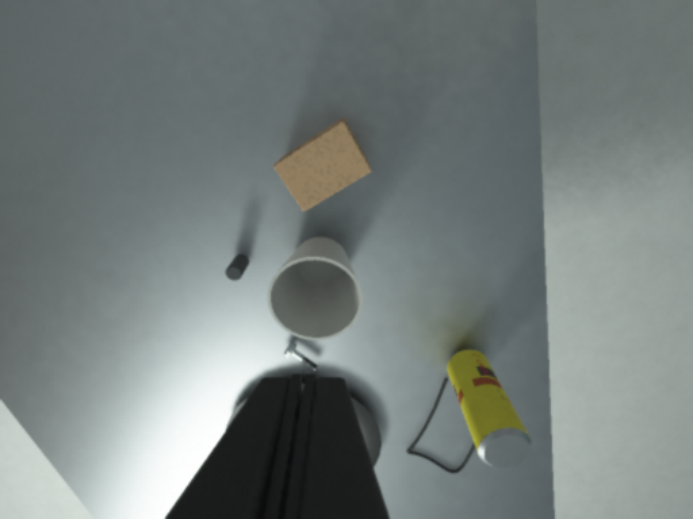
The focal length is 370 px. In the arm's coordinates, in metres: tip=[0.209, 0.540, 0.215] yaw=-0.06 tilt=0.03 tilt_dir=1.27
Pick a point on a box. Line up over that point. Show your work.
Box: pixel (322, 165)
Spot straight below the gripper: (334, 180)
Gap right in the picture ≈ -0.010 m
Gap up in the picture ≈ 0.013 m
Picture right, in the arm's axes = (cos(yaw), sin(yaw)) = (cos(-0.06), sin(-0.06)) = (0.998, -0.060)
Picture up, in the arm's axes = (-sin(yaw), cos(yaw)) = (0.060, 0.998)
Move = gap right · picture right + gap up · picture up = -0.010 · (0.998, -0.060) + 0.013 · (0.060, 0.998) = (-0.009, 0.014) m
Goal = tip + move = (0.209, 0.540) + (-0.009, 0.014) = (0.200, 0.554) m
Length of the move = √((-0.009)² + 0.014²) = 0.017 m
Already lined up (within 0.02 m)? 0.017 < 0.02, so yes
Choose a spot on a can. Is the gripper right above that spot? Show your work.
Can: pixel (487, 410)
Spot straight below the gripper: (334, 180)
Gap right in the picture ≈ 0.157 m
Gap up in the picture ≈ -0.232 m
Picture right, in the arm's axes = (cos(yaw), sin(yaw)) = (cos(-0.06), sin(-0.06)) = (0.998, -0.060)
Picture up, in the arm's axes = (-sin(yaw), cos(yaw)) = (0.060, 0.998)
Move = gap right · picture right + gap up · picture up = 0.157 · (0.998, -0.060) + (-0.232) · (0.060, 0.998) = (0.143, -0.241) m
Goal = tip + move = (0.209, 0.540) + (0.143, -0.241) = (0.352, 0.299) m
Length of the move = √(0.143² + (-0.241)²) = 0.280 m
Lined up (within 0.02 m)? 0.280 ≥ 0.02, so no
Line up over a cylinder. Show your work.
Cylinder: pixel (237, 266)
Spot straight below the gripper: (334, 180)
Gap right in the picture ≈ -0.106 m
Gap up in the picture ≈ -0.101 m
Picture right, in the arm's axes = (cos(yaw), sin(yaw)) = (cos(-0.06), sin(-0.06)) = (0.998, -0.060)
Picture up, in the arm's axes = (-sin(yaw), cos(yaw)) = (0.060, 0.998)
Move = gap right · picture right + gap up · picture up = -0.106 · (0.998, -0.060) + (-0.101) · (0.060, 0.998) = (-0.112, -0.094) m
Goal = tip + move = (0.209, 0.540) + (-0.112, -0.094) = (0.097, 0.446) m
Length of the move = √((-0.112)² + (-0.094)²) = 0.146 m
Already lined up (within 0.02 m)? 0.146 ≥ 0.02, so no
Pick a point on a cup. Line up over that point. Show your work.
Cup: pixel (316, 291)
Spot straight below the gripper: (334, 180)
Gap right in the picture ≈ -0.025 m
Gap up in the picture ≈ -0.140 m
Picture right, in the arm's axes = (cos(yaw), sin(yaw)) = (cos(-0.06), sin(-0.06)) = (0.998, -0.060)
Picture up, in the arm's axes = (-sin(yaw), cos(yaw)) = (0.060, 0.998)
Move = gap right · picture right + gap up · picture up = -0.025 · (0.998, -0.060) + (-0.140) · (0.060, 0.998) = (-0.033, -0.138) m
Goal = tip + move = (0.209, 0.540) + (-0.033, -0.138) = (0.176, 0.402) m
Length of the move = √((-0.033)² + (-0.138)²) = 0.142 m
Already lined up (within 0.02 m)? 0.142 ≥ 0.02, so no
